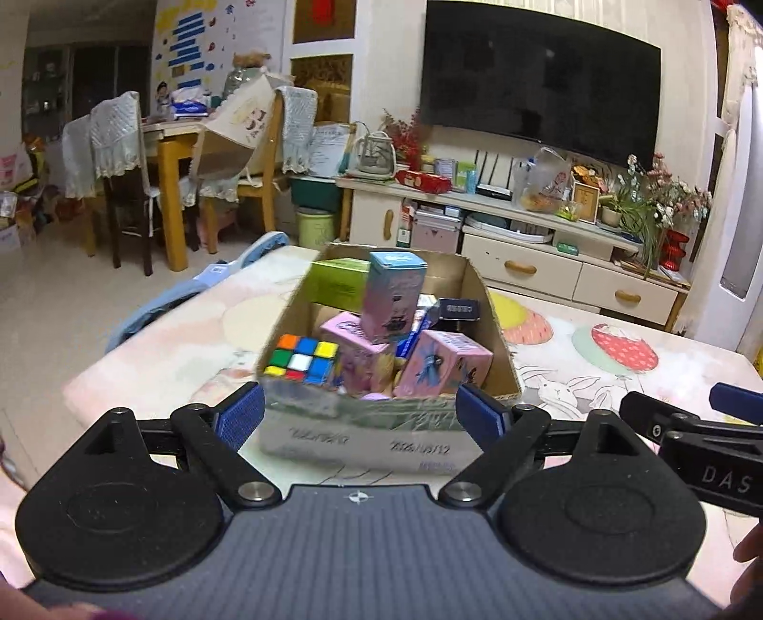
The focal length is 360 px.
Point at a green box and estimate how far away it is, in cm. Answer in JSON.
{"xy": [339, 280], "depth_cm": 41.8}
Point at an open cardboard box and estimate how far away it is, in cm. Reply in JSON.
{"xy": [363, 439], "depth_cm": 26.6}
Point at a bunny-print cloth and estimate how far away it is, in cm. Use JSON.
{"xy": [595, 377], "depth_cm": 40.4}
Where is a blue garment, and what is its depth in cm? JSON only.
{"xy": [190, 295], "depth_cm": 53.4}
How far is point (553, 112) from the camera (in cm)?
122.4
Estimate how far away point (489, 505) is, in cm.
5.8
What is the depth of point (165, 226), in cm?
144.7
